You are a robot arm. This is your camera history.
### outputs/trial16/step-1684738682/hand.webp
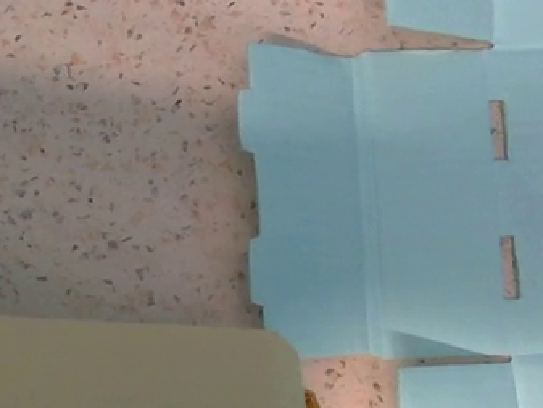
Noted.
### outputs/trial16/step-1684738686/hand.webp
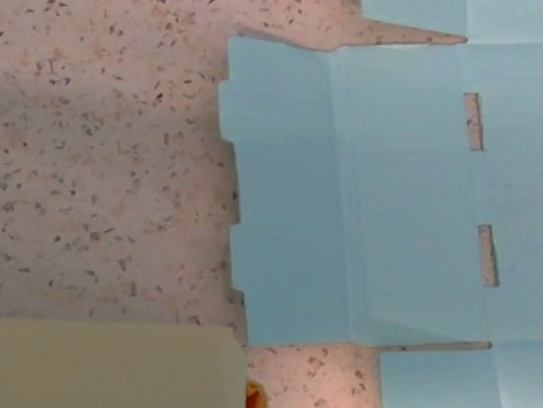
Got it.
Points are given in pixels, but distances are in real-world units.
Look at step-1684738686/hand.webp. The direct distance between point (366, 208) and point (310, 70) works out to 2 inches.
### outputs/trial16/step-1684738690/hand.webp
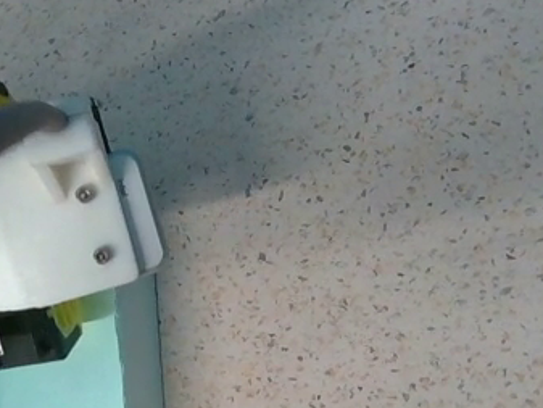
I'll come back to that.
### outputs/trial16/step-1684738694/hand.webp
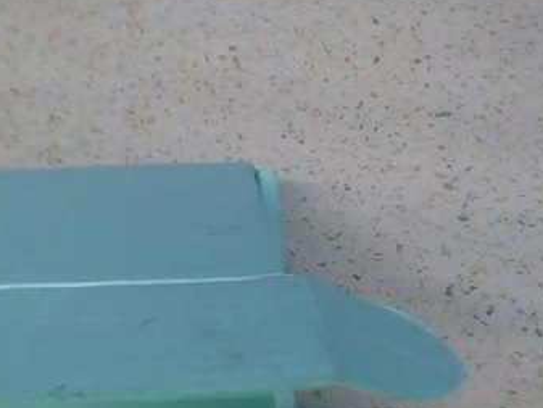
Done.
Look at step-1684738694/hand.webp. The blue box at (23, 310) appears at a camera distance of 4 inches.
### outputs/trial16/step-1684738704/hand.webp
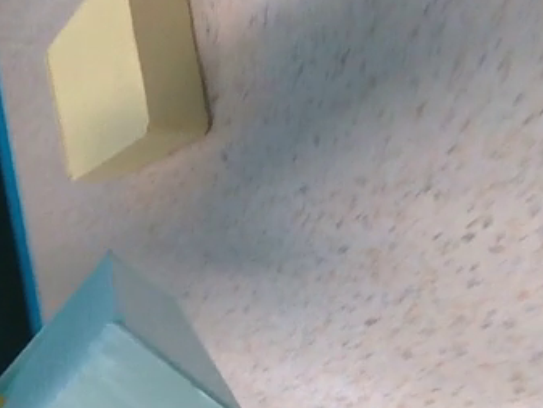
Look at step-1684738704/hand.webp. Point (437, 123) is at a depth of 10 inches.
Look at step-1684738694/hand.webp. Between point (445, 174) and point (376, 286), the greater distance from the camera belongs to point (445, 174).
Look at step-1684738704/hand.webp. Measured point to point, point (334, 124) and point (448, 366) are 5 inches apart.
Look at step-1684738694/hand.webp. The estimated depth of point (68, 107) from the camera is 12 inches.
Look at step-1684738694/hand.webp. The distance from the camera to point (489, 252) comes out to 10 inches.
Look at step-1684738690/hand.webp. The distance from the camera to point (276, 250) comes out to 11 inches.
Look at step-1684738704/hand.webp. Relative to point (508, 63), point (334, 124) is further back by 3 inches.
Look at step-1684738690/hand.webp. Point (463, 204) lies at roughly 10 inches from the camera.
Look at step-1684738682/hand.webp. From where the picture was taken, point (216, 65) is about 8 inches away.
